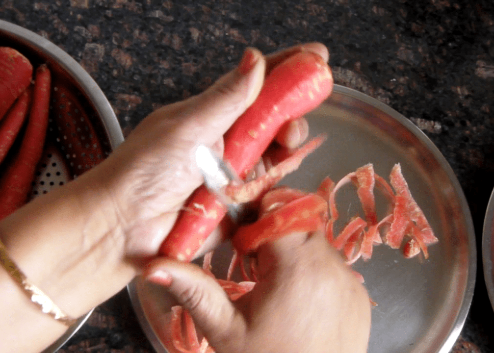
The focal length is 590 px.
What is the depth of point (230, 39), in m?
0.520
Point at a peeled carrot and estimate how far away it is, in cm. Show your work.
Location: (253, 141)
Edges: (168, 255), (316, 55)
Span in pixels = √((316 − 168)² + (255 − 55)²) = 249 px
Actual span ≈ 17.0 cm
Depth = focal length × actual span ÷ span in pixels = 590 × 17.0 ÷ 249 = 40.3 cm
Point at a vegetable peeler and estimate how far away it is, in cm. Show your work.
Location: (218, 179)
Edges: (200, 144), (239, 218)
Span in pixels = √((239 − 200)² + (218 − 144)²) = 84 px
Actual span ≈ 5.5 cm
Depth = focal length × actual span ÷ span in pixels = 590 × 5.5 ÷ 84 = 38.6 cm
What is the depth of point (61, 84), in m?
0.456
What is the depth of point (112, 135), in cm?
43.0
